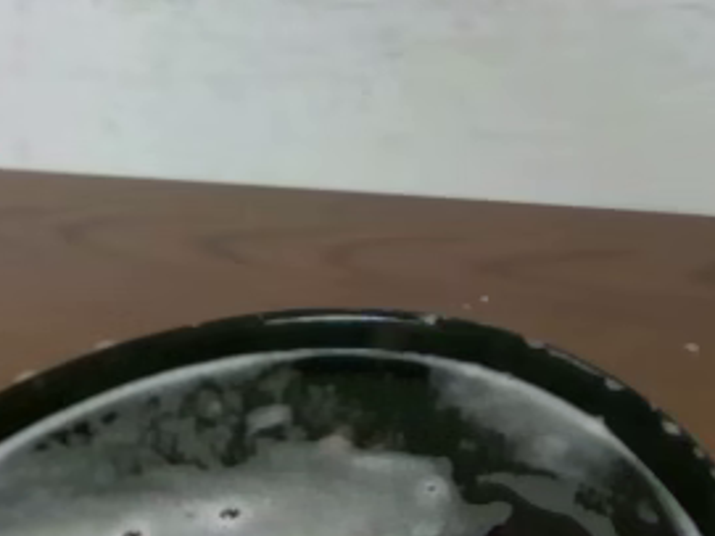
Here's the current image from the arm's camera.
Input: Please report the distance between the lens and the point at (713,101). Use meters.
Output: Looks like 0.546 meters.
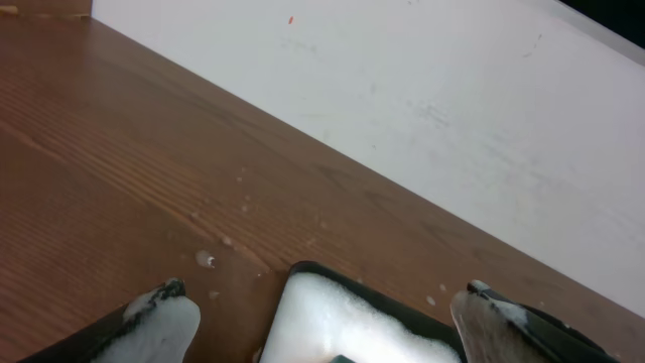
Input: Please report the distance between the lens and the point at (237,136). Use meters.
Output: Looks like 0.487 meters.
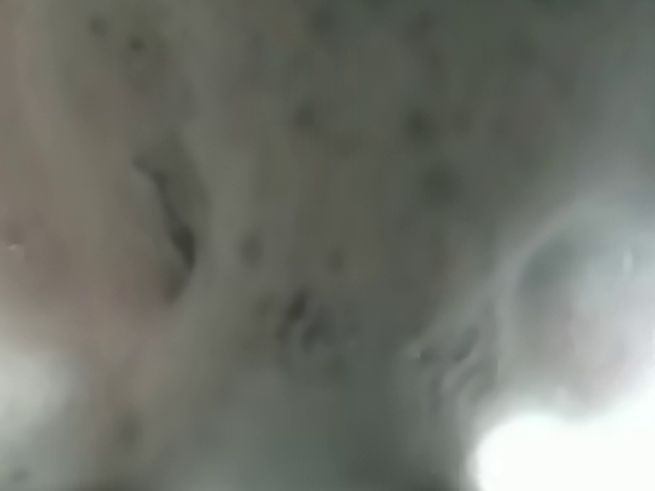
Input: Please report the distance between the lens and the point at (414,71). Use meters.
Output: Looks like 0.081 meters.
